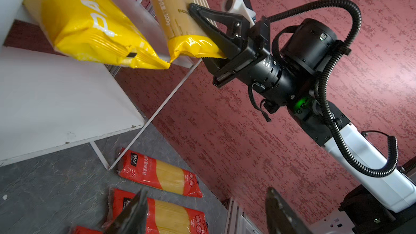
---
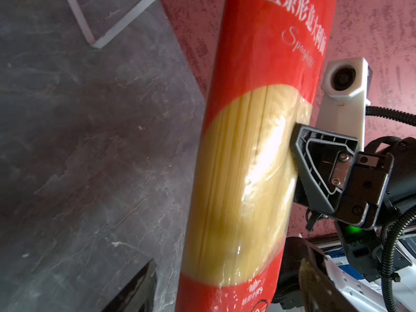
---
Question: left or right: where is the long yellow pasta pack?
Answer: Right

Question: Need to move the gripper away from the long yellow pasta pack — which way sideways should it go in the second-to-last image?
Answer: Right

